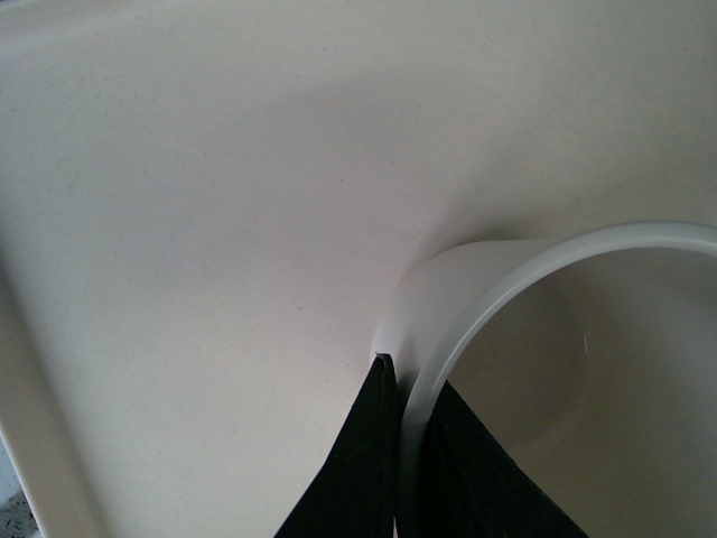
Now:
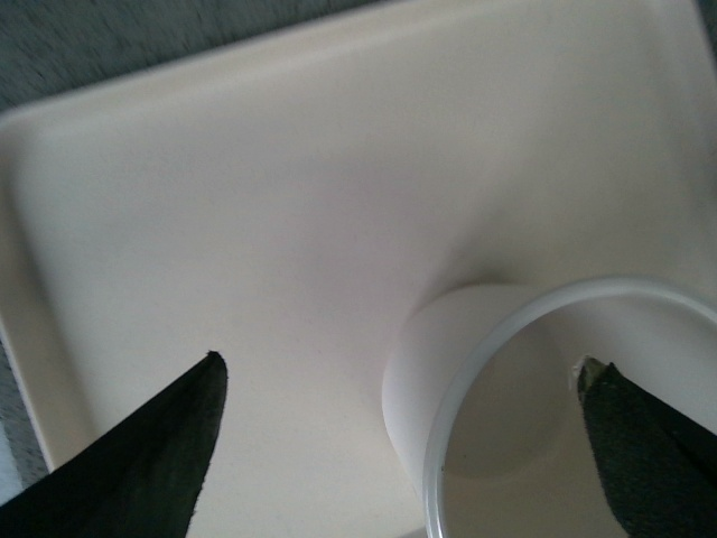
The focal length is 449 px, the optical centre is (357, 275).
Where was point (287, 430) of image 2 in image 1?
[264, 396]
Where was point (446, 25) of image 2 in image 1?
out of view
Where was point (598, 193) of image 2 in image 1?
[628, 135]
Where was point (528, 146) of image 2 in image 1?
[549, 77]
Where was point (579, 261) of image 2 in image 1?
[600, 215]
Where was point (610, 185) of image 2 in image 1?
[642, 126]
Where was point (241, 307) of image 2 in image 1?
[212, 260]
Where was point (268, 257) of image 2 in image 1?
[242, 203]
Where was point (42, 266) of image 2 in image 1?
out of view
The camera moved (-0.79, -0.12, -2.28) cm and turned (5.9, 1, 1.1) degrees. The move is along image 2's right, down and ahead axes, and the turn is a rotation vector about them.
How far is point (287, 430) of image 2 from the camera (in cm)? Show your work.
Match in image 1: (264, 396)
Lens distortion: small
With the camera's turn undone = (264, 396) rotated by (-5.9, -1, -1.1) degrees = (255, 450)
Disparity in x = 255 − 287 = -32 px
Pixels from centre = 255 − 357 = -102 px
Depth = (focal length × move right − pixels from centre × move ahead) / disparity = (449 × (-0.79) − (-102) × (-2.28)) / (-32) = (-354.71 − 232.56) / (-32) = -587.27 / (-32) = 18.4 cm
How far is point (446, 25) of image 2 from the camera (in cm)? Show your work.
Match in image 1: out of view, so can't triangulate
Depth by eye ≈ 20.3 cm
